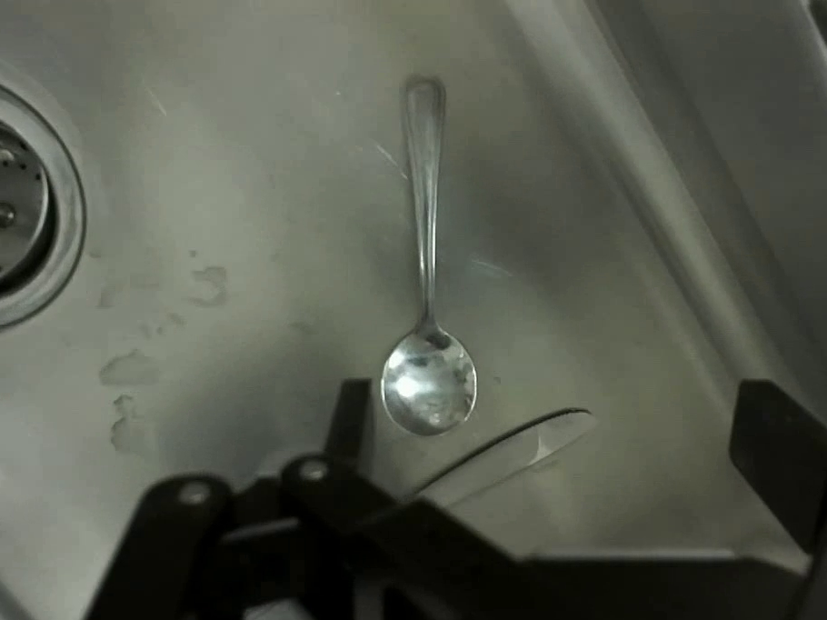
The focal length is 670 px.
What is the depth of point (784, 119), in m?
0.194
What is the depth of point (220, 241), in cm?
30.2
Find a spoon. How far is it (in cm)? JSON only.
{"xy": [431, 375], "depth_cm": 31.3}
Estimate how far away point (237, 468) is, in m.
0.322
